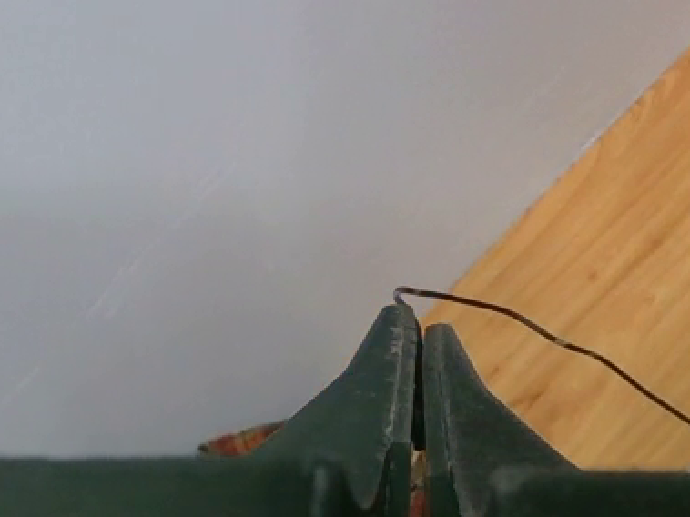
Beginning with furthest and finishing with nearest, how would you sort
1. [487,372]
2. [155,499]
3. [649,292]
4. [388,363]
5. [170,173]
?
[487,372]
[649,292]
[170,173]
[388,363]
[155,499]

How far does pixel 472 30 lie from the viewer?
1.811ft

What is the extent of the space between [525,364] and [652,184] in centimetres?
17.5

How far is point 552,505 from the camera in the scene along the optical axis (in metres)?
0.03

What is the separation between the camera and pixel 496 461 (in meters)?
0.08

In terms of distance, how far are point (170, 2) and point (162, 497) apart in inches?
18.24

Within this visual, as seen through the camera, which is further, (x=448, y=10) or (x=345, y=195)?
(x=345, y=195)

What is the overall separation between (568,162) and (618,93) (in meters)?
0.07

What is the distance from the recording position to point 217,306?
1.934ft

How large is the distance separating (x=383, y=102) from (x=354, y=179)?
0.199 feet

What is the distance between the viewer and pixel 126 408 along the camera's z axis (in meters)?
0.60

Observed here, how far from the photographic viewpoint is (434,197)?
0.62 meters

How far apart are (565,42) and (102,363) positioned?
41.7 centimetres

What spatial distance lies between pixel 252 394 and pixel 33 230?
0.744 ft

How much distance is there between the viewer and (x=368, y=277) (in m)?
0.64

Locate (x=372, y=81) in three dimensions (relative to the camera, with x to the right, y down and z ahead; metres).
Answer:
(0.020, -0.123, 0.542)

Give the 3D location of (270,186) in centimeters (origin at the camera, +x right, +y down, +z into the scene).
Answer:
(-5.0, -5.0, 55.4)

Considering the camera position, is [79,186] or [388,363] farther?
[79,186]

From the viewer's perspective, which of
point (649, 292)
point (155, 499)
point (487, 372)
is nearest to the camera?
point (155, 499)

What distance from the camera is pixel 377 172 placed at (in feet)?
1.92

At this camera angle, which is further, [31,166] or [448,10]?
[448,10]

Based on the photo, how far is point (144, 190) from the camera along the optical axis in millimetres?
517

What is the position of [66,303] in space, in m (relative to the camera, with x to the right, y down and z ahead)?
(-0.181, 0.029, 0.537)
